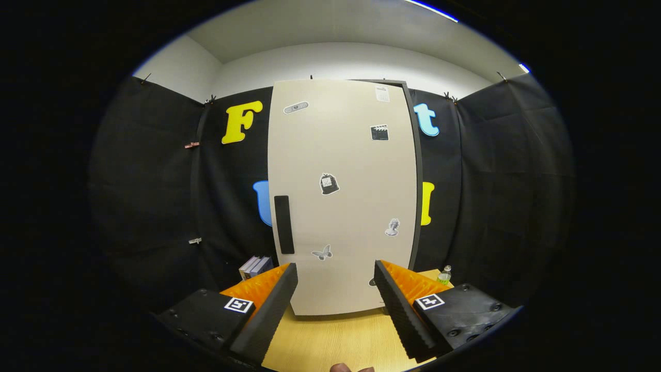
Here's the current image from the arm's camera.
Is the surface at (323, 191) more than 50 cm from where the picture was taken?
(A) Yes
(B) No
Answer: B
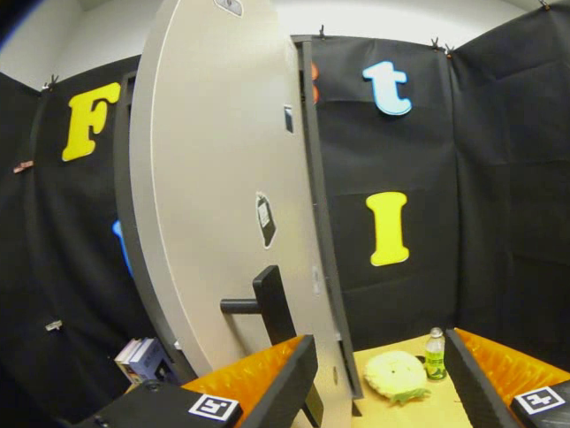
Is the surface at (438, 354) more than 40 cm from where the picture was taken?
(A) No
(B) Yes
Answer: B
